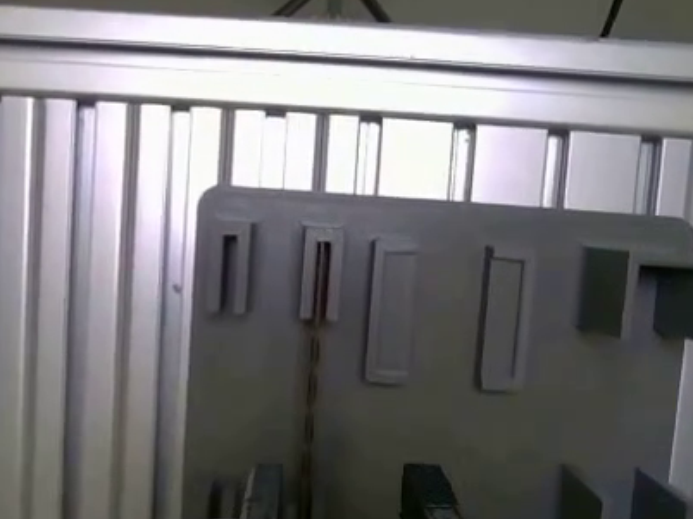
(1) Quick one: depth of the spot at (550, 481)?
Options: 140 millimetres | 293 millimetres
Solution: 293 millimetres
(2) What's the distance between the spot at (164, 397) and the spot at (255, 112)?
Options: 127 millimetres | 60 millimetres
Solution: 127 millimetres
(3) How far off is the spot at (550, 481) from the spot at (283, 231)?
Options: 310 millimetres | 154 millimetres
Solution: 154 millimetres
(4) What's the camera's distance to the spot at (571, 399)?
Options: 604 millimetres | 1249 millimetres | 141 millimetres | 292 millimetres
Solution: 292 millimetres
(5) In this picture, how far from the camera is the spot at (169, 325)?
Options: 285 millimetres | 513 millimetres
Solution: 285 millimetres
